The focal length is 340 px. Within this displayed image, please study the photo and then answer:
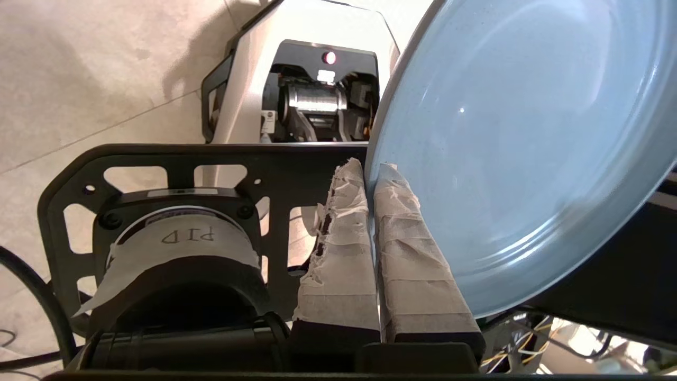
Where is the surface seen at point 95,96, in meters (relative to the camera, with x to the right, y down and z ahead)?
(-0.641, -0.260, 0.892)

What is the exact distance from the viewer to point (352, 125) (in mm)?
1018

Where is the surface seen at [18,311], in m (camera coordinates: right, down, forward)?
(-0.999, 0.364, 1.060)

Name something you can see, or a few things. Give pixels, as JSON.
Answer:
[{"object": "light-blue plate", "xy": [508, 148]}]

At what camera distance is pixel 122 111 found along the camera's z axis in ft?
3.078

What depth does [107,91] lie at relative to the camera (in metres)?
0.899

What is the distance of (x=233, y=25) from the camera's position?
961 mm

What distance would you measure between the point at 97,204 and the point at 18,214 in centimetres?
101.9

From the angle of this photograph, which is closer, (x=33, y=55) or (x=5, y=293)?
(x=33, y=55)

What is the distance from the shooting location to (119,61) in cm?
88.2

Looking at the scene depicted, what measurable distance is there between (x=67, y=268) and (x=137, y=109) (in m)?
0.860

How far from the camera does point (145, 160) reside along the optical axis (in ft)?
0.729

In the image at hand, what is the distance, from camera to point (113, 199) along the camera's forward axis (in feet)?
0.750

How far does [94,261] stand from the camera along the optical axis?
9.44 inches

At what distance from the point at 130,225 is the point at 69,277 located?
0.064 m

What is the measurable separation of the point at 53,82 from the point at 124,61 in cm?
17.0

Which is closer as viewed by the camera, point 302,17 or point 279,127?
point 302,17
